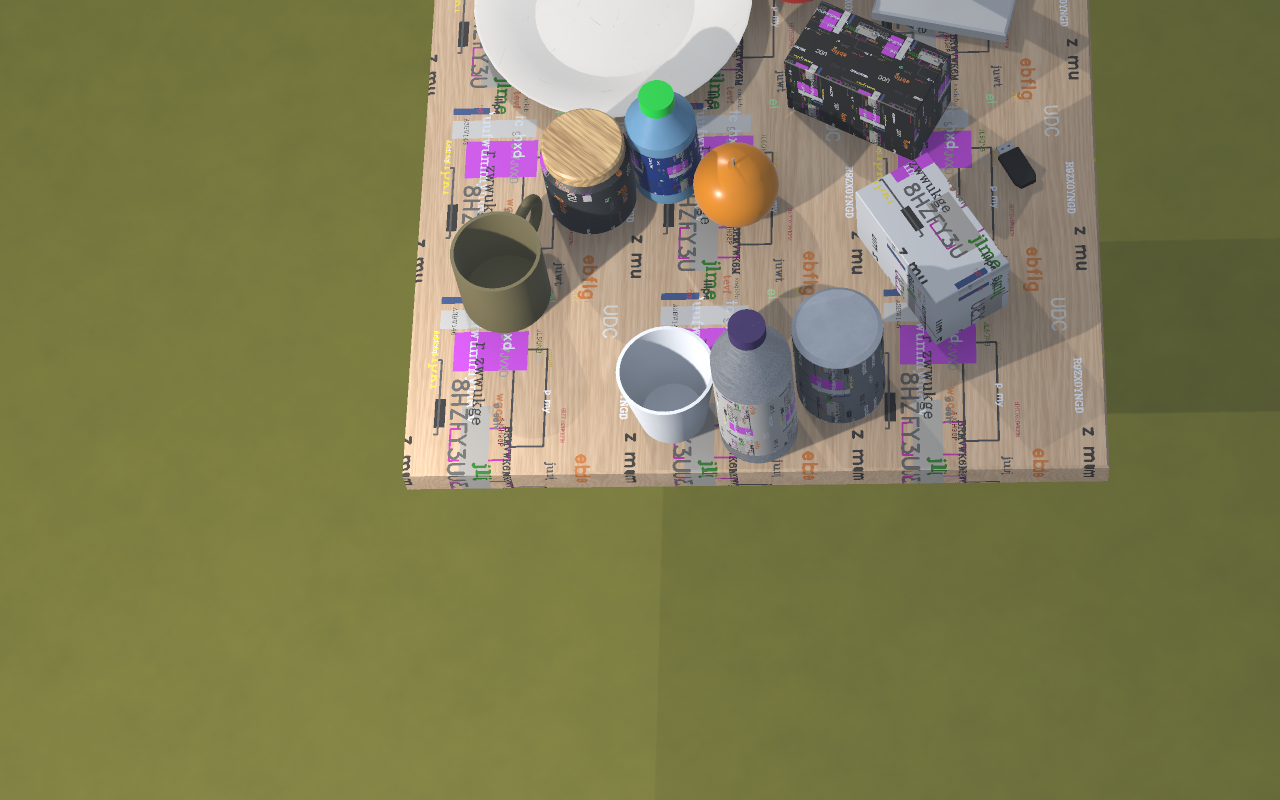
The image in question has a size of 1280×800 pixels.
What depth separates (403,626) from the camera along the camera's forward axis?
3315mm

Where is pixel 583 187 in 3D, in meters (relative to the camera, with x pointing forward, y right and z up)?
(2.593, -0.048, 0.179)

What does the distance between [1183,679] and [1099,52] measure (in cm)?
77.5

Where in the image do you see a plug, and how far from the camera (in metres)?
(1016, 165), 2.647 metres

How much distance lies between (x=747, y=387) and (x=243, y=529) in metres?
1.093

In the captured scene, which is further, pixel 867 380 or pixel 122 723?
pixel 122 723

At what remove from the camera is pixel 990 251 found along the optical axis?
2536 millimetres

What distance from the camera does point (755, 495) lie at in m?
3.347

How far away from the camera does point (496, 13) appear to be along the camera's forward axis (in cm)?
275.4

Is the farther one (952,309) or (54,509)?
(54,509)

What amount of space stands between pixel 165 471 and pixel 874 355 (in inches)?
46.95

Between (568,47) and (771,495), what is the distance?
0.760 m

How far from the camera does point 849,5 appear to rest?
2.743 m

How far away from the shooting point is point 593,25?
275.3 cm

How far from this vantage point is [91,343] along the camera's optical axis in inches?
137.94

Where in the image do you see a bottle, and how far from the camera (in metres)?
(663,143), 2.586 metres

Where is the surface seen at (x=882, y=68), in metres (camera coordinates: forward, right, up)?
(2.622, 0.207, 0.282)

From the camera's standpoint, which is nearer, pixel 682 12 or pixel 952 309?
pixel 952 309

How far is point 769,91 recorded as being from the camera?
271.1cm
